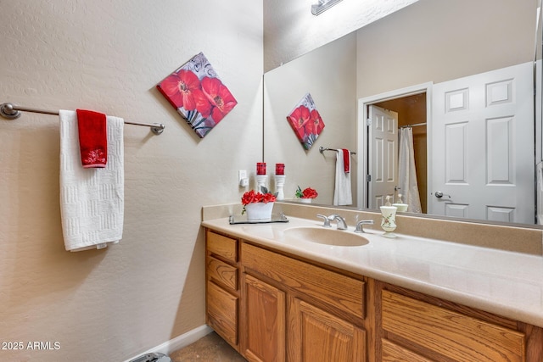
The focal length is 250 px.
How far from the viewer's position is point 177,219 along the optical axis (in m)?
1.56

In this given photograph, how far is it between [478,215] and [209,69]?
5.58 feet

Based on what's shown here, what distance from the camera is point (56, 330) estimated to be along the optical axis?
1185mm

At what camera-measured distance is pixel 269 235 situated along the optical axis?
4.18 feet

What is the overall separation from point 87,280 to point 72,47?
114 cm

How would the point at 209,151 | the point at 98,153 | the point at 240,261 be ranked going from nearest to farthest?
the point at 98,153 < the point at 240,261 < the point at 209,151

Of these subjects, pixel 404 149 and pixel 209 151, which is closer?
pixel 404 149

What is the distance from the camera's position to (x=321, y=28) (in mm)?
1671

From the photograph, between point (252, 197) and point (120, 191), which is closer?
point (120, 191)

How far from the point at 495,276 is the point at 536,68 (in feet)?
2.67

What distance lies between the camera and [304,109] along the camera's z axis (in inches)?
72.2

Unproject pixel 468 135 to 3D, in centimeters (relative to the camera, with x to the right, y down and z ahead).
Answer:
(87, -20, 109)

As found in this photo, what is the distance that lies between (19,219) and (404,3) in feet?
6.91

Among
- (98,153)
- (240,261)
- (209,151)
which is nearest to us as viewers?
(98,153)

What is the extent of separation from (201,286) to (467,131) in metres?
1.73

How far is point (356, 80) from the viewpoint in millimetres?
1498

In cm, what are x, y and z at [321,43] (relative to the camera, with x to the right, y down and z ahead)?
(34, -93, 168)

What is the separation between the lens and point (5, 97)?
1.05m

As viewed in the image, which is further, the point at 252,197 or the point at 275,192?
the point at 275,192

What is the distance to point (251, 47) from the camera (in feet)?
6.37

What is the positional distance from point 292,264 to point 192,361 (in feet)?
3.20

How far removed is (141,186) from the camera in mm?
1411

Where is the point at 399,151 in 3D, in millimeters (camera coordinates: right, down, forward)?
(681, -158, 1329)
